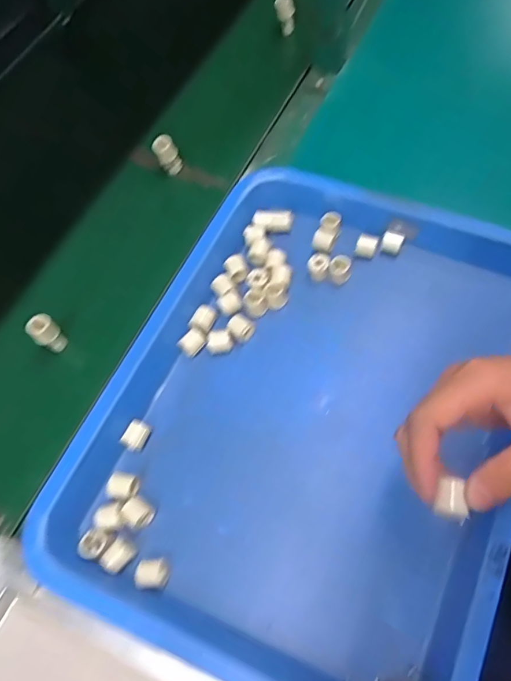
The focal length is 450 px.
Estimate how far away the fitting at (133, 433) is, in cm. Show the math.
Edges: (144, 422), (127, 449)
Physical size: about 2.8 cm
Size in pixels = sqrt((144 - 127)^2 + (449 - 422)^2) = 32 px
Depth = focal length * physical size / size in pixels = 450 * 2.8 / 32 = 39.4 cm
